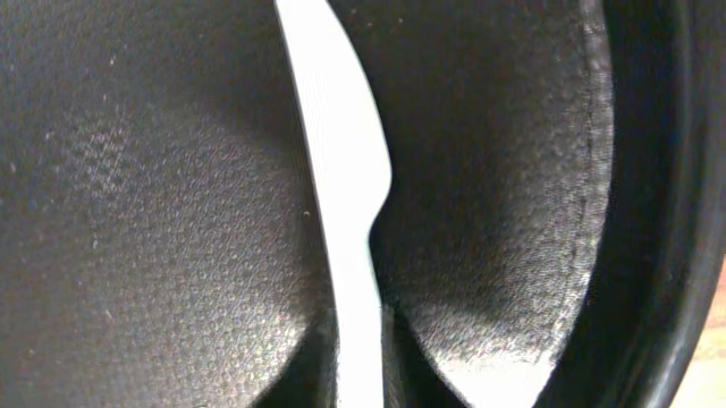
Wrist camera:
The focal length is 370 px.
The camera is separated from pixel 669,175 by 4in.
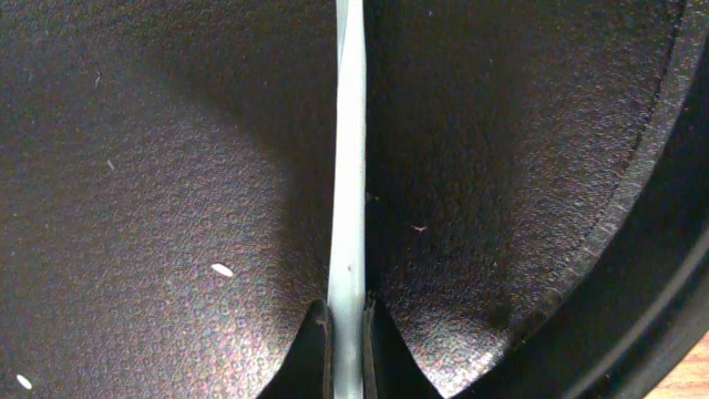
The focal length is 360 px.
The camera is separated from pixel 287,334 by 4in.
